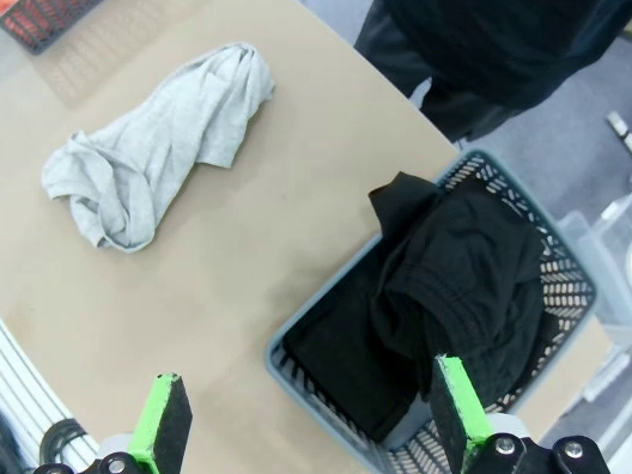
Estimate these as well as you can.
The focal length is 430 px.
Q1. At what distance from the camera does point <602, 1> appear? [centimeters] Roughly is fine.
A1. 36 cm

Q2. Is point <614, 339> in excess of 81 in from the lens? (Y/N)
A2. N

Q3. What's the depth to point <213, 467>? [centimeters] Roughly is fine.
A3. 47 cm

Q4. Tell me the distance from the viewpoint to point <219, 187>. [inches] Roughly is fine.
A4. 20 in

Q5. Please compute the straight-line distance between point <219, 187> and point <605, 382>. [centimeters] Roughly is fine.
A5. 162 cm

